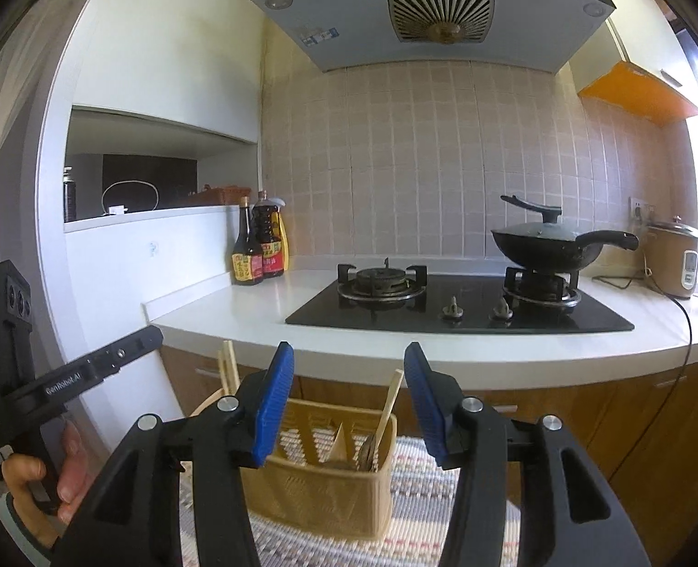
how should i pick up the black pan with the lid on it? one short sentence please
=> hold it level by its long handle and keep the lid from sliding off, taking care in case it's hot.
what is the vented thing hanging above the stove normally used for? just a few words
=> sucking up smoke and cooking fumes
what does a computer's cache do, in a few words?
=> keeps frequently used data quick to reach
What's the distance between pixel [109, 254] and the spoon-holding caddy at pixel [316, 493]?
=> approximately 0.594 meters
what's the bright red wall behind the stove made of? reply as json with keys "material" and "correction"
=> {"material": "tiles", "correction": "the wall isn't bright red, it's a pale beige-grey"}
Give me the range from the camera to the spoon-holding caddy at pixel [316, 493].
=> approximately 0.183 meters
